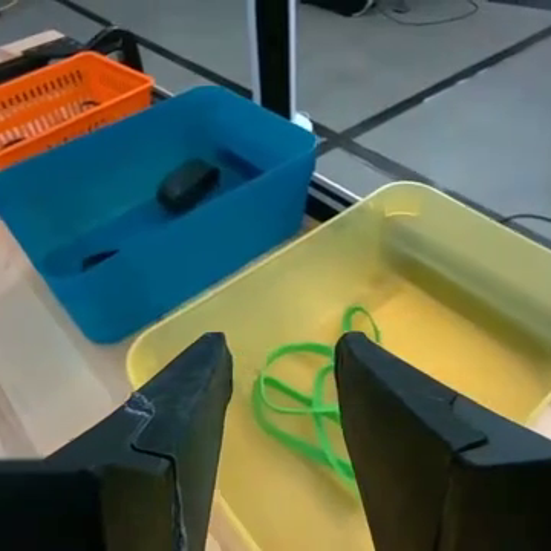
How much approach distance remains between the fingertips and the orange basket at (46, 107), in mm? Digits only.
390

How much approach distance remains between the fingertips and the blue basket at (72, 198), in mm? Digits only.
251

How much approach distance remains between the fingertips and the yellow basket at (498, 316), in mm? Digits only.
143

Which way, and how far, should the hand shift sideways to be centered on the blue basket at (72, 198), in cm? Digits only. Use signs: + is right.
-13.1

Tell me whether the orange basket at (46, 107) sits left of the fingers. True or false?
true

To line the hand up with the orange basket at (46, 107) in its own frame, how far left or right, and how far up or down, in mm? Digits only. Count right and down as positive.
[-194, -35]

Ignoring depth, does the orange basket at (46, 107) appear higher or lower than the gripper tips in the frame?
higher

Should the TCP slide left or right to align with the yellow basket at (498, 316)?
right

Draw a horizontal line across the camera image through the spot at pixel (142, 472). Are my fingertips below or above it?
above

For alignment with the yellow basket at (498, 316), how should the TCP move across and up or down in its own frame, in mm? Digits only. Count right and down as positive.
[126, 60]

